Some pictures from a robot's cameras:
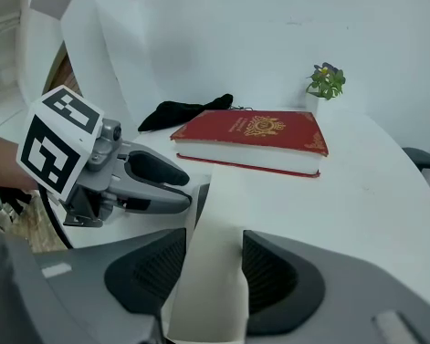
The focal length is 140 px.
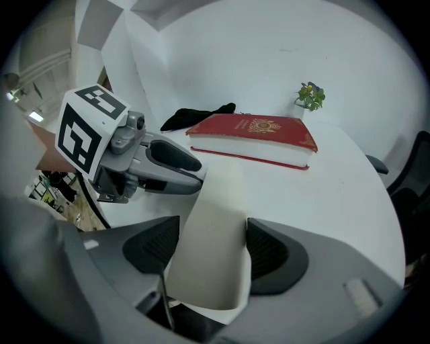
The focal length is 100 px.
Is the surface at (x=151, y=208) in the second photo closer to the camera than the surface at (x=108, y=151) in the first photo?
No

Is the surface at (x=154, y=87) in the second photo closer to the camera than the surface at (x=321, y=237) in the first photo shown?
No

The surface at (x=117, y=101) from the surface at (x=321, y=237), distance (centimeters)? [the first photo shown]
Around 64.0 cm

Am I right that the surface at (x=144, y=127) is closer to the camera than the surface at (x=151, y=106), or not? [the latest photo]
Yes

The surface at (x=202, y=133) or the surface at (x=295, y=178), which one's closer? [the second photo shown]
The surface at (x=295, y=178)

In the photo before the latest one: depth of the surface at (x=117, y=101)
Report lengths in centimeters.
Around 40.3 cm

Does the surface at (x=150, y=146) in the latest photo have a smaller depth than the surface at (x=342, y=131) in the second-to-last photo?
Yes

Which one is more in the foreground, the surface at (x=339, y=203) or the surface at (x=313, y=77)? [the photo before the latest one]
The surface at (x=339, y=203)

